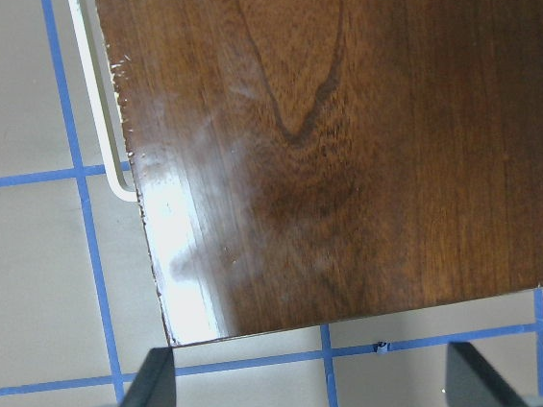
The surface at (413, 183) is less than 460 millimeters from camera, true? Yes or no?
Yes
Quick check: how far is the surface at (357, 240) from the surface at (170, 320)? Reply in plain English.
Just about 125 millimeters.
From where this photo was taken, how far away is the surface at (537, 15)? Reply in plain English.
I'd say 250 millimeters.
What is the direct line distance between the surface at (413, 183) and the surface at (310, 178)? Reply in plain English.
It's about 61 millimeters.
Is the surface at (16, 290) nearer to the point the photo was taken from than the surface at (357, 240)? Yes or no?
No
